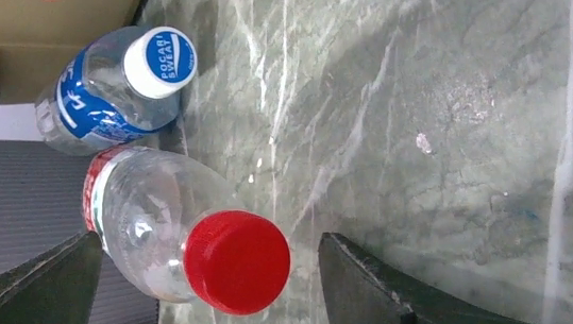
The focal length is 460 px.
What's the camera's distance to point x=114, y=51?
approx. 228 mm
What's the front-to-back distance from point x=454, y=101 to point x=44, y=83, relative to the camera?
approx. 230 mm
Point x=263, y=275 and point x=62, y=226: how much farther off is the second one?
approx. 177 mm
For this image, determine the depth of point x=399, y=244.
approx. 131 mm
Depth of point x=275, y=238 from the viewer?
approx. 145 mm
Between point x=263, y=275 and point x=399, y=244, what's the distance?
approx. 41 mm
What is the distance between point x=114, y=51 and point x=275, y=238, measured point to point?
approx. 143 mm
